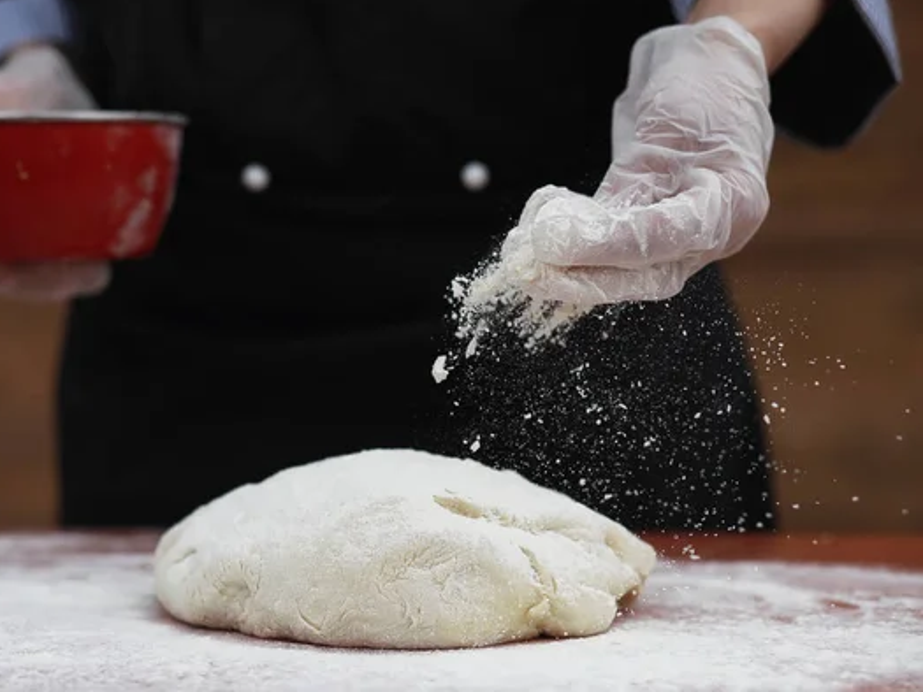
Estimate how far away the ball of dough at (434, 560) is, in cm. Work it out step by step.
Edge pixels: (154, 550), (655, 550)
Physical size: about 21.8 cm
Size in pixels = 655 - 154 = 501 px
Focal length: about 3100 px
Distance from the camera = focal length * physical size / size in pixels = 3100 * 21.8 / 501 = 134.9 cm
